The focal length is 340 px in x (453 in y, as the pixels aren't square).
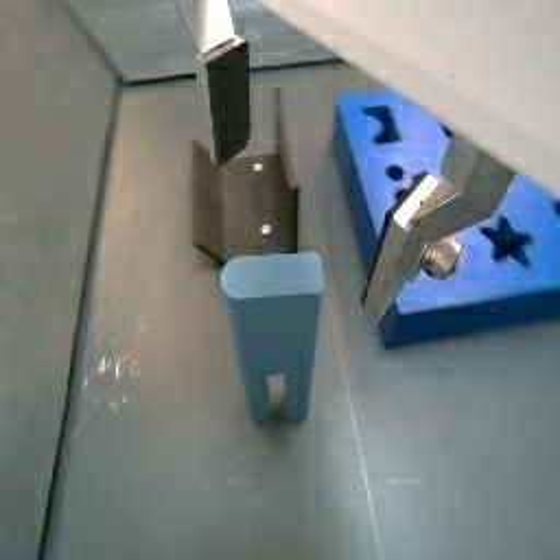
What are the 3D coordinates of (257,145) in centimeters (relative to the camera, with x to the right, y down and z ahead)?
(-2.2, -13.4, 44.8)

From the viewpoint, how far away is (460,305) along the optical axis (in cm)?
28.4

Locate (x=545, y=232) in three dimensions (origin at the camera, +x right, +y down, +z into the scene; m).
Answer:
(0.251, -0.034, 0.312)

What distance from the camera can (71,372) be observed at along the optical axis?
1.046ft

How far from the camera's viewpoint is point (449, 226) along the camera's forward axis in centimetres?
9.4

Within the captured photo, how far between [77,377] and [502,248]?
1.336 feet

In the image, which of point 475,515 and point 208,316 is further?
point 208,316

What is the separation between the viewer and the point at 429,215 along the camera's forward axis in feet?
0.311

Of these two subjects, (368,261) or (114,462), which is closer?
(114,462)

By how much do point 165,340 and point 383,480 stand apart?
0.708 feet

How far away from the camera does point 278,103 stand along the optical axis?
0.376 metres

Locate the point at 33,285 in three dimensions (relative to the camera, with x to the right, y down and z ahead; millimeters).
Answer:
(-222, 2, 315)

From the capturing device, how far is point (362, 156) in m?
0.361

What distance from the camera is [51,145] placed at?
386 millimetres

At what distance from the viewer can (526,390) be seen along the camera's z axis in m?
0.301

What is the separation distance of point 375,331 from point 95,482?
0.264 m

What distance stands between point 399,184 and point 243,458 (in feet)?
0.800

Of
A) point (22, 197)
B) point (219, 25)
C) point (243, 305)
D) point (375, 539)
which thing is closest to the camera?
point (219, 25)

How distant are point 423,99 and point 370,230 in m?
0.267

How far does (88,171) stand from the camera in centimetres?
40.9

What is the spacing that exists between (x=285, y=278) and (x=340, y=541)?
173 millimetres

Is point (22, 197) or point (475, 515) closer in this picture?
point (475, 515)

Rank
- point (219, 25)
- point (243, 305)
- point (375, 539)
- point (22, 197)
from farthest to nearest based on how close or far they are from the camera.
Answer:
point (22, 197)
point (375, 539)
point (243, 305)
point (219, 25)
